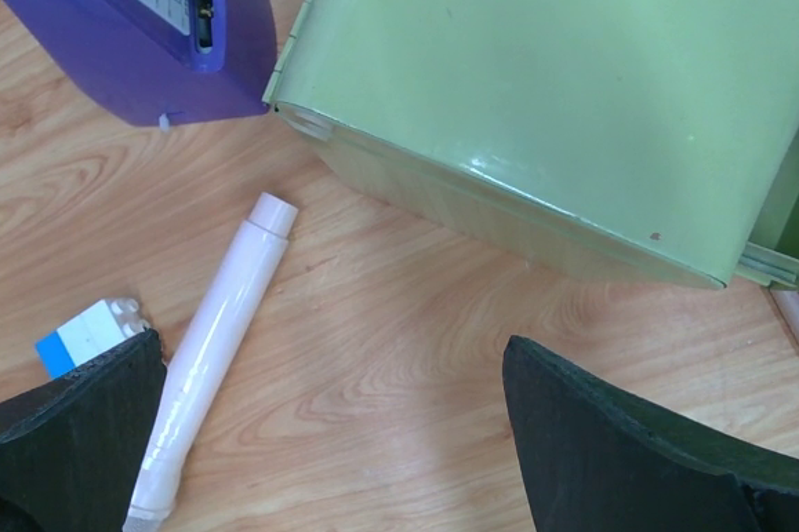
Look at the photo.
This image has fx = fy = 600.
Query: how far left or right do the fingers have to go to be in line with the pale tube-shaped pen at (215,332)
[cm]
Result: Left: 7.3 centimeters.
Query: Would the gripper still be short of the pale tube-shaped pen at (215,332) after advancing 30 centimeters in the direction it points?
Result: No.
